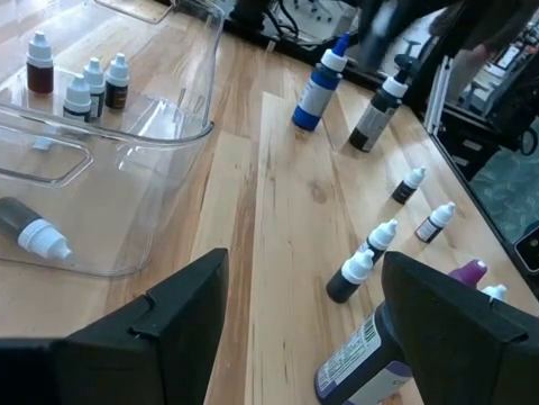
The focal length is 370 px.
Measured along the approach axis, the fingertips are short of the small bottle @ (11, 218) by 0.078 meters.
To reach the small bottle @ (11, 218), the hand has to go left.
